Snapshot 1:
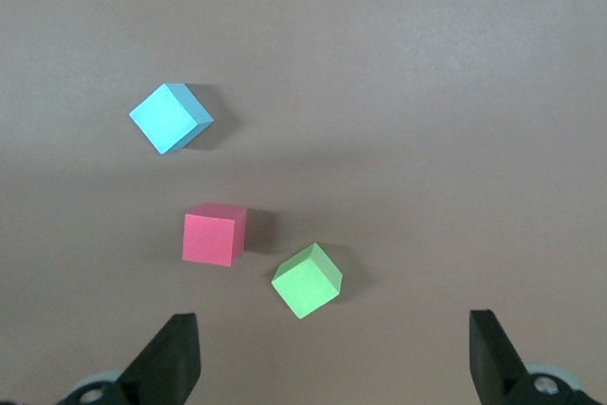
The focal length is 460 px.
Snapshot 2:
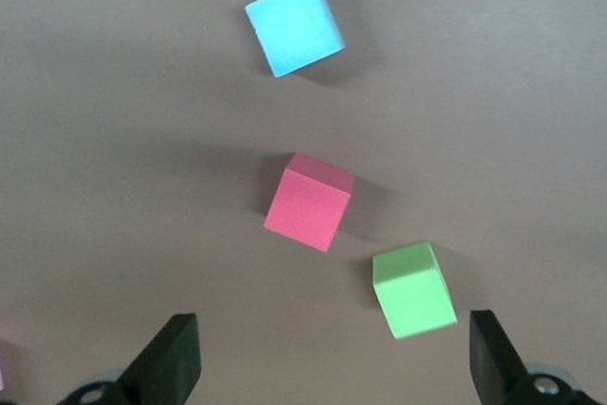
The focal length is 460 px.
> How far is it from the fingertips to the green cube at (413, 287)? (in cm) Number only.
25.9
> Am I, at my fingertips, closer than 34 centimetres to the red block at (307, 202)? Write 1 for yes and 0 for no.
1
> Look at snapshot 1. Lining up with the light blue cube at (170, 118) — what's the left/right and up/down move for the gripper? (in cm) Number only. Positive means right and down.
[-21.1, -5.3]
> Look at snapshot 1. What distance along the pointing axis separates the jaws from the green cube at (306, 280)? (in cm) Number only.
37.7
